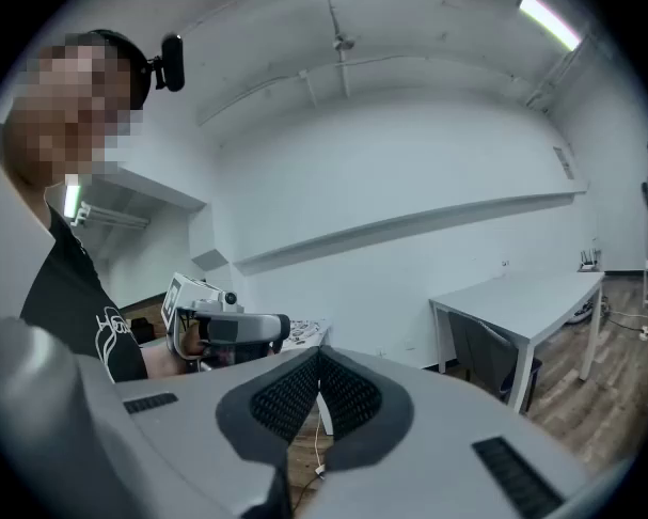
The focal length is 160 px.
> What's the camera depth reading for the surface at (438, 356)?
The surface at (438, 356) sits about 1.19 m away.
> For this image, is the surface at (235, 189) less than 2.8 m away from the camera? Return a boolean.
true
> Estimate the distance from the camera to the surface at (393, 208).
Close to 1.25 m.
